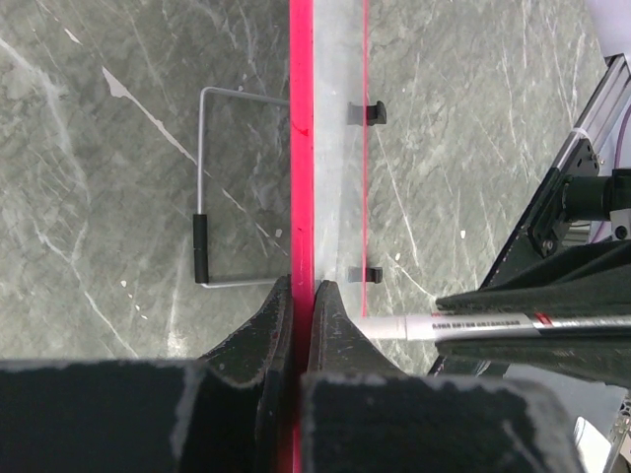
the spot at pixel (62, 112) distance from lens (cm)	27.9
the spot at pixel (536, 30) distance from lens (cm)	55.6
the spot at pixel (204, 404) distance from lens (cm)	3.9
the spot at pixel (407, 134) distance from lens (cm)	44.3
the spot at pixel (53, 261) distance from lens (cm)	28.2
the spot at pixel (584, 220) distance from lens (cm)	59.8
